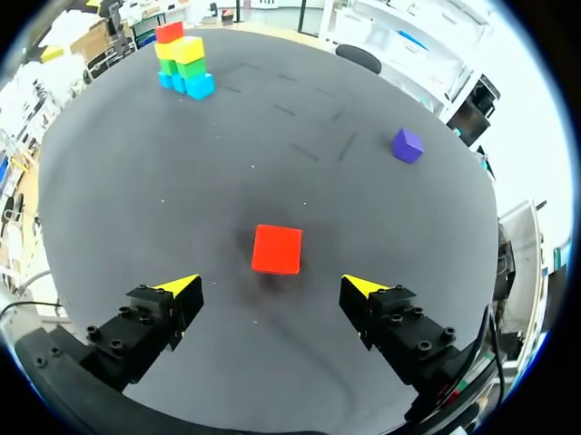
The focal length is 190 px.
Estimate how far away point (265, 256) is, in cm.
11.6
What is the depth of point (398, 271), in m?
0.148
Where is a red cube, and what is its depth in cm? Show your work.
Position in the image: (277, 244)
Endpoints: (274, 274), (280, 226)
Apparent span = √((280 - 274)² + (274 - 226)²) = 48 px
True span ≈ 3.1 cm
Depth = focal length × true span / apparent span = 190 × 3.1 / 48 = 12.3 cm
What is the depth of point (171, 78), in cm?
21.3
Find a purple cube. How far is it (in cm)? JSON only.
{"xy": [408, 149], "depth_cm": 18.1}
